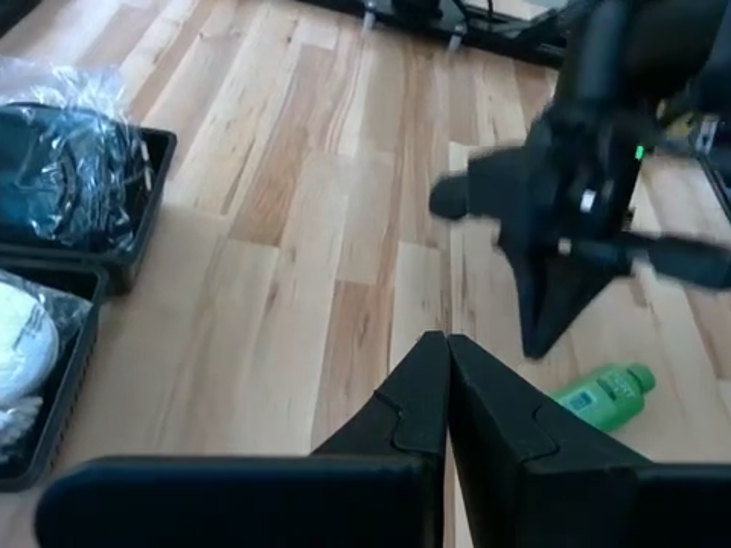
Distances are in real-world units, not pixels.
What is the direct line distance between the point at (503, 512) and the point at (44, 35)? -> 22.6 inches.
Find the depth of the point at (279, 265). -> 14.4 inches.
Give me the depth of the point at (328, 404). -> 12.1 inches.
Which sits closer to the camera, the point at (354, 283) or the point at (44, 35), in this frame? -> The point at (354, 283).
which one is more distant the point at (6, 200) or the point at (262, 258) -> The point at (262, 258).
camera to the point at (503, 512) distance pls -> 2.5 inches.
Based on this photo, what's the distance between the point at (354, 283) and the point at (6, 200)? -> 8.6 inches.
